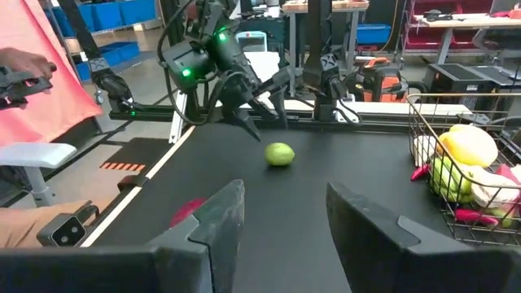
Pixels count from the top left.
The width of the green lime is 0.06 metres.
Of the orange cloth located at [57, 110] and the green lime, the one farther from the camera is the orange cloth.
